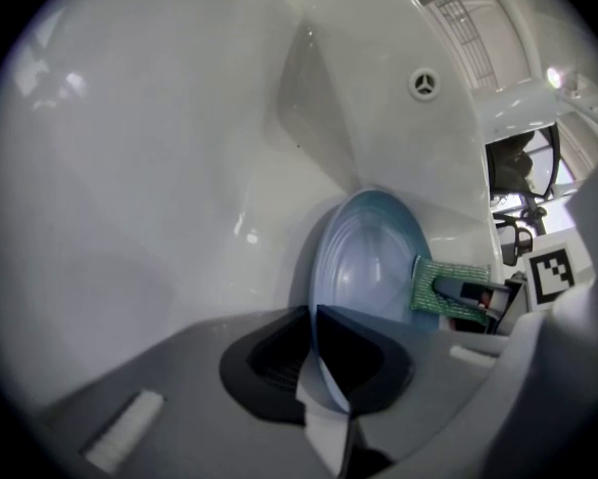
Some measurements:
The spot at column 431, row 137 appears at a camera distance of 10cm.
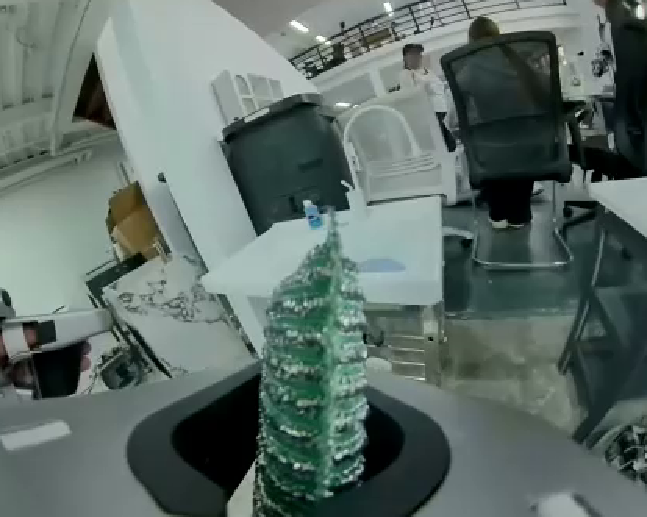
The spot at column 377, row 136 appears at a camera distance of 105cm.
